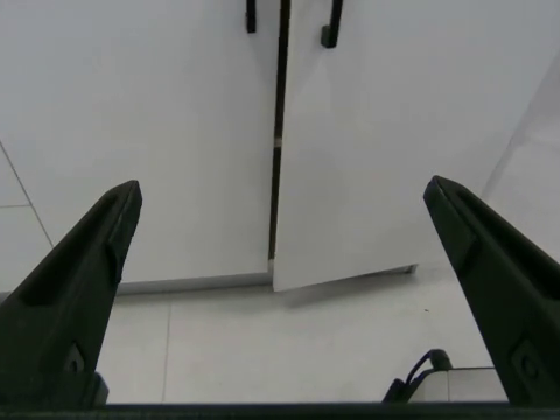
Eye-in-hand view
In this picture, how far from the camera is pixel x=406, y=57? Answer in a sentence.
It's about 51.0 centimeters away.
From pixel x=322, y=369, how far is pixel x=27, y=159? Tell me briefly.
approx 62.3 centimeters
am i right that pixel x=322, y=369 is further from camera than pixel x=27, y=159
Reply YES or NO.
YES
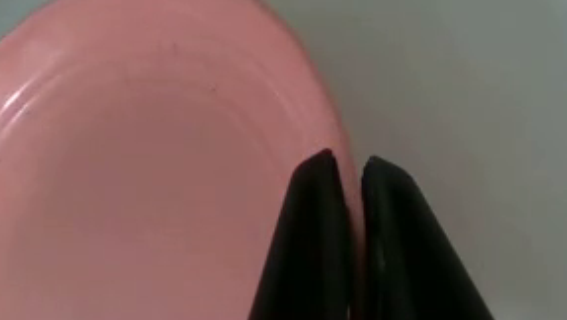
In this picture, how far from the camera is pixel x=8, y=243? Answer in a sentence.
It's about 17.8 centimeters away.
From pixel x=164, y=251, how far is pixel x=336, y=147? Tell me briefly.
approx 6.0 centimeters
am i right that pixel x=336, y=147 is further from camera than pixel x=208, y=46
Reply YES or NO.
NO
